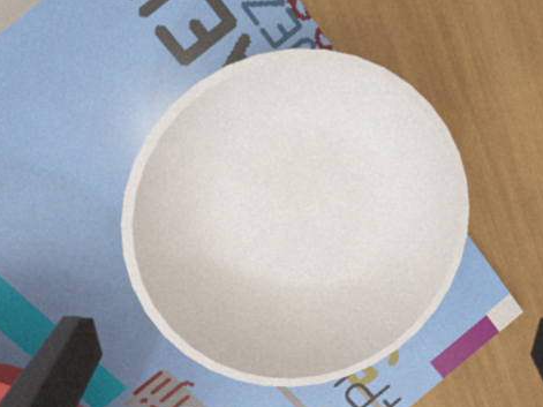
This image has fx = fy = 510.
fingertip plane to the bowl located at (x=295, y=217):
7 cm
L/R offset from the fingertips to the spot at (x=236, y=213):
left 3 cm
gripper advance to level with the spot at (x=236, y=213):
7 cm
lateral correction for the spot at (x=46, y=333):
left
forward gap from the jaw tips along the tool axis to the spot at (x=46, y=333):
5 cm
